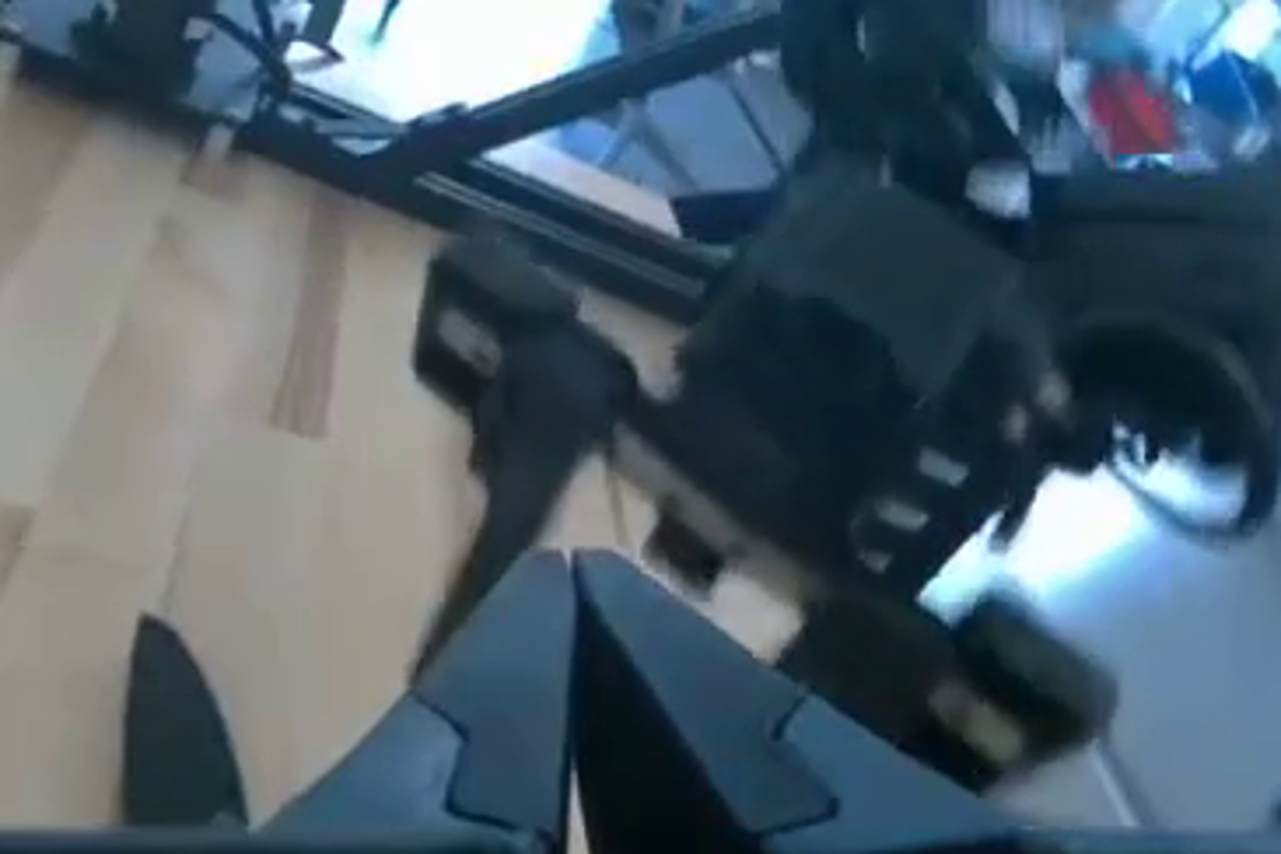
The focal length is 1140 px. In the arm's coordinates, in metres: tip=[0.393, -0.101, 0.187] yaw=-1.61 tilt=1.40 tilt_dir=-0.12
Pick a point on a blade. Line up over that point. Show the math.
Blade: pixel (180, 761)
Spot straight below the gripper: below the picture
Error right in the picture ≈ -0.015 m
Error up in the picture ≈ 0.124 m
Picture right, in the arm's axes = (cos(yaw), sin(yaw)) = (cos(-1.61), sin(-1.61)) = (-0.039, -0.999)
Picture up, in the arm's axes = (-sin(yaw), cos(yaw)) = (0.999, -0.039)
Move = error right × picture right + error up × picture up = -0.015 × (-0.039, -0.999) + 0.124 × (0.999, -0.039) = (0.124, 0.010) m
Goal = tip + move = (0.393, -0.101) + (0.124, 0.010) = (0.517, -0.091) m
Length of the move = √(0.124² + 0.010²) = 0.124 m
Lined up before moving (within 0.02 m)? 0.124 ≥ 0.02, so no
